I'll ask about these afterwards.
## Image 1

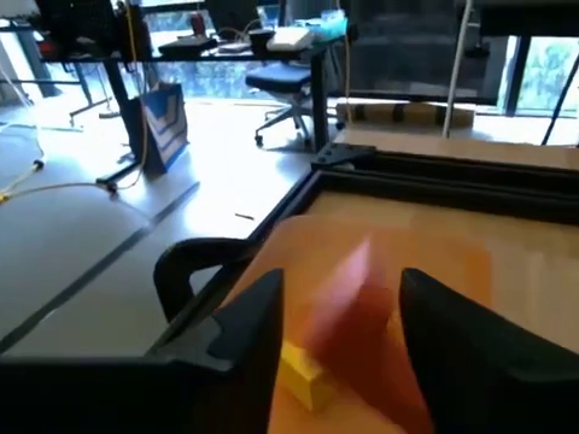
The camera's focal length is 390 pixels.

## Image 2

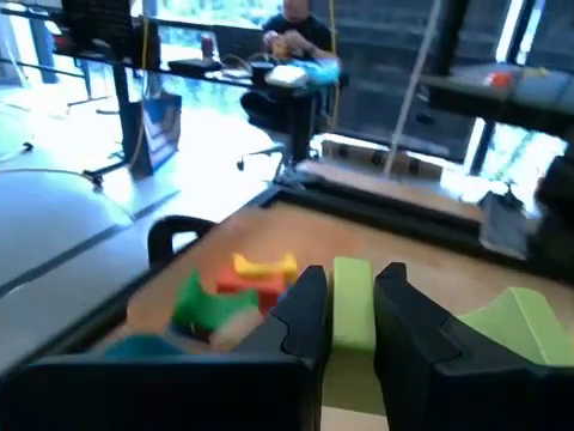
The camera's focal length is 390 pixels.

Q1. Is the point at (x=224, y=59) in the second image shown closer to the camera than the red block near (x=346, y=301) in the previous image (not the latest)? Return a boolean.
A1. False

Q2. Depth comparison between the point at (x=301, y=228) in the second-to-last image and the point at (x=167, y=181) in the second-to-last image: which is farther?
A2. The point at (x=167, y=181) in the second-to-last image.

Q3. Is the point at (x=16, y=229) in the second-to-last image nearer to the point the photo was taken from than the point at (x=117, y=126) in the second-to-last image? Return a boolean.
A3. True

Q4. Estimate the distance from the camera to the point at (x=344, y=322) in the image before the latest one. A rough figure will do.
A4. 0.2 meters.

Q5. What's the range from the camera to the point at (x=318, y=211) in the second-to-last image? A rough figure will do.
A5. 0.4 meters.

